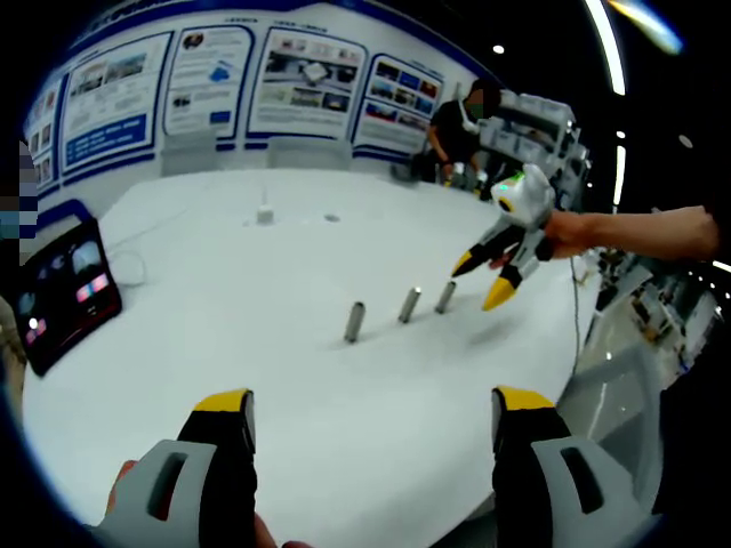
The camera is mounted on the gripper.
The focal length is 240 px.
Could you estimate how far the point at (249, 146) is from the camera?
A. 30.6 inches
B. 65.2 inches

B

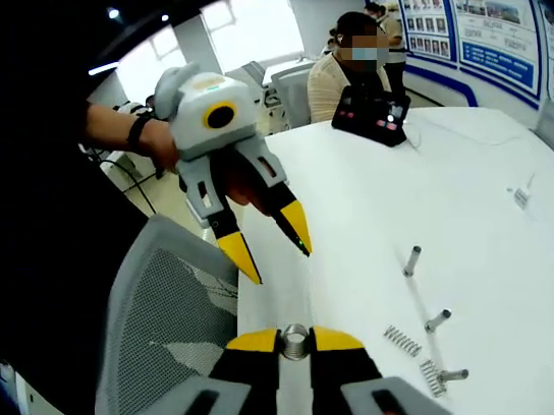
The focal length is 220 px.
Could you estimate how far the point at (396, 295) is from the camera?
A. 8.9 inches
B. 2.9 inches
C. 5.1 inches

A

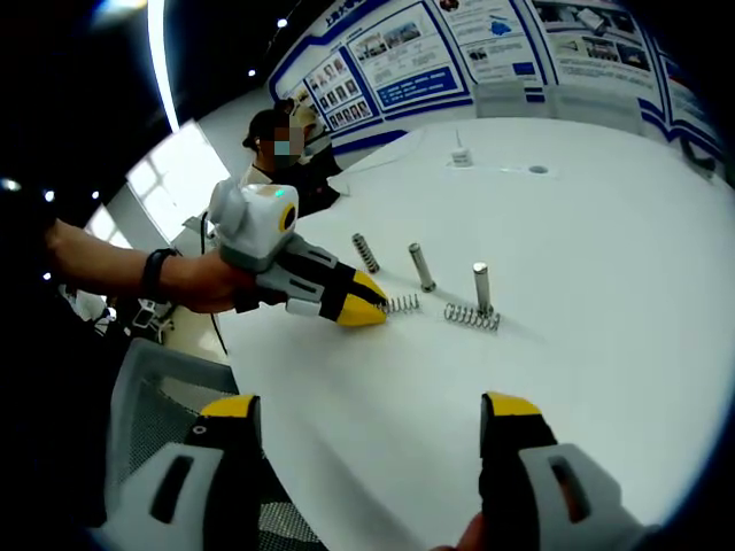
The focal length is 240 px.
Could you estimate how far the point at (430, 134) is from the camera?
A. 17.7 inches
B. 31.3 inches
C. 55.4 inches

B

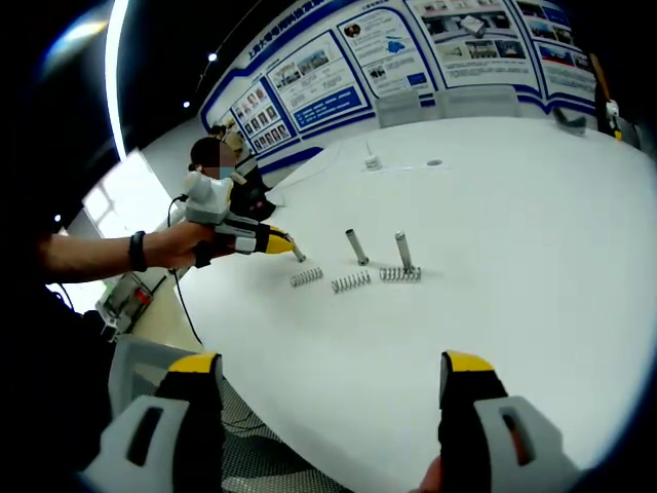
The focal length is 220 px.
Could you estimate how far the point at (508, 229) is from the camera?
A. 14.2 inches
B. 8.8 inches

B

